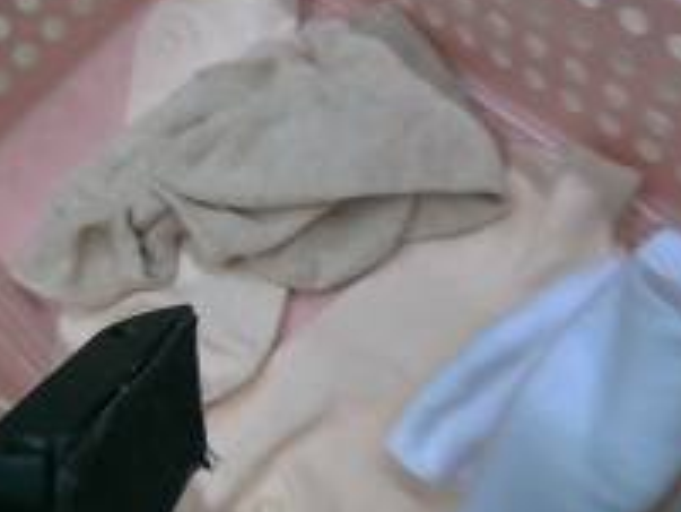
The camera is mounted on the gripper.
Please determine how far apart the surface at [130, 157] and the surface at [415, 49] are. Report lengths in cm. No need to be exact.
11
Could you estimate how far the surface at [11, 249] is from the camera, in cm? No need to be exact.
29
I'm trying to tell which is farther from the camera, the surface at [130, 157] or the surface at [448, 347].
surface at [130, 157]
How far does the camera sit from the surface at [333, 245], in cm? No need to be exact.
25
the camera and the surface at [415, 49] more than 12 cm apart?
Yes.
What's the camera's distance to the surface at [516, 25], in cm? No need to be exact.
23
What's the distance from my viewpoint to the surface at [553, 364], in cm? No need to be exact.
16
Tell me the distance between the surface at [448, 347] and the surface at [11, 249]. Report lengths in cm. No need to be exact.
17
